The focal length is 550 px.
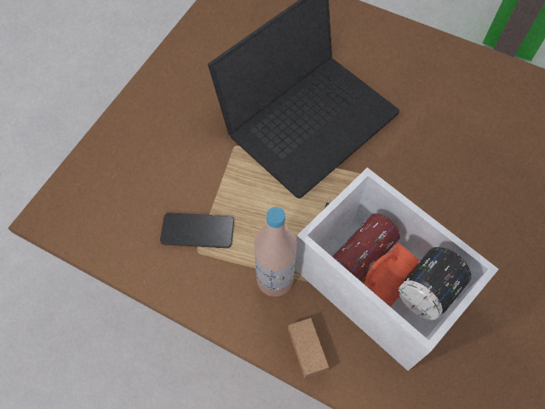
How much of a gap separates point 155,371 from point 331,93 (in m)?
1.063

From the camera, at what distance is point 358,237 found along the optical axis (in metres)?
1.053

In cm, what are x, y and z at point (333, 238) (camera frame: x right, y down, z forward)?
(13.1, 7.2, 117.6)

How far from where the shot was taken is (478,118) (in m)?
1.324

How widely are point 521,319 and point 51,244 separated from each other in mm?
987

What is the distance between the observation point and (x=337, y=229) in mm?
1161

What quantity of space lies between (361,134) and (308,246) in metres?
0.408

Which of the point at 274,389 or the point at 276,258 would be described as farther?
the point at 274,389

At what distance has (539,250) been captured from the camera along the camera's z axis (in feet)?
3.831

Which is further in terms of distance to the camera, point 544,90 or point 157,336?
point 157,336

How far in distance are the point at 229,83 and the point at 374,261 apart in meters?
0.488

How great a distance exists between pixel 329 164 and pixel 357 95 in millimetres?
210

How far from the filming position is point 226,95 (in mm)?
1201

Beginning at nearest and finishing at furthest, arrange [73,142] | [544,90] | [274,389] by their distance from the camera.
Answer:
1. [544,90]
2. [274,389]
3. [73,142]

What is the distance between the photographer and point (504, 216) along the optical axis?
120.5cm

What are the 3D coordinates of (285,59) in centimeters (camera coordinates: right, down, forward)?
(3.1, -33.7, 127.0)

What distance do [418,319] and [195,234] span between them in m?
0.492

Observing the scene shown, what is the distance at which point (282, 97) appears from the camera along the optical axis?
1.336 meters

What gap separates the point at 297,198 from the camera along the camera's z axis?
122.3 centimetres

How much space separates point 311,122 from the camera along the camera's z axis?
1.302 m

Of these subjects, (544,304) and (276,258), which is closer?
(276,258)

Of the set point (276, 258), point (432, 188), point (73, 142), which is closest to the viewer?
point (276, 258)

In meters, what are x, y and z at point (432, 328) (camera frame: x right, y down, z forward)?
(0.317, 0.246, 1.087)
